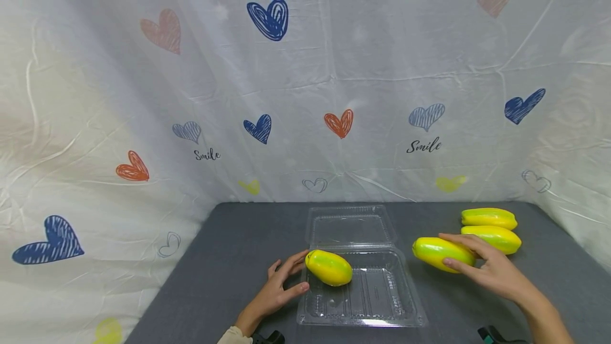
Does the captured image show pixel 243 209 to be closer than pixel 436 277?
No

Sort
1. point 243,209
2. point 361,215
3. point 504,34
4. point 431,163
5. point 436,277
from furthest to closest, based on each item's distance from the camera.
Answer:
1. point 243,209
2. point 361,215
3. point 431,163
4. point 436,277
5. point 504,34

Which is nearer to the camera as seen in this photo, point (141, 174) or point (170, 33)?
point (170, 33)

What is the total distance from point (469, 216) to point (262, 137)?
581 mm

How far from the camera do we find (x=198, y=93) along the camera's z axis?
0.525 metres

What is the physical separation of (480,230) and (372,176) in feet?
0.942

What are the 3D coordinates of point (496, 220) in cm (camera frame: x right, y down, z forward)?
(46.3, 13.3, 55.8)

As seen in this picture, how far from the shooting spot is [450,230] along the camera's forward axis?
61.1cm

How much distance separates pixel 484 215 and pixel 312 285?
1.532ft

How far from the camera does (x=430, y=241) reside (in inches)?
17.90

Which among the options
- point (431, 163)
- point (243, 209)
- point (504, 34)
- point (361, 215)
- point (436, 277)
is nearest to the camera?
point (504, 34)

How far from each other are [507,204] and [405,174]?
34.1 cm

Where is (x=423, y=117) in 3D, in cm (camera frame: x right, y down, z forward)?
(26.7, -14.0, 52.4)

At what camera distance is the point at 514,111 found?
50.3cm

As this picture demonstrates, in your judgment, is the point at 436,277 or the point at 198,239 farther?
the point at 198,239

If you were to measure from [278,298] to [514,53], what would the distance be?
690 millimetres

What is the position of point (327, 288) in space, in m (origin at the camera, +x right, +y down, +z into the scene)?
(0.043, 0.292, 0.510)

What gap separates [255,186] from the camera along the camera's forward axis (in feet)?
2.422

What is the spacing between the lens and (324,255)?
48.7 centimetres

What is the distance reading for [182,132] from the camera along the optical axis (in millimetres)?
606

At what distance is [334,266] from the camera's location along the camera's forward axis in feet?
1.557

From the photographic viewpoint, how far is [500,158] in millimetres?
581

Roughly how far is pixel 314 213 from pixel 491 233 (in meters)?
0.445
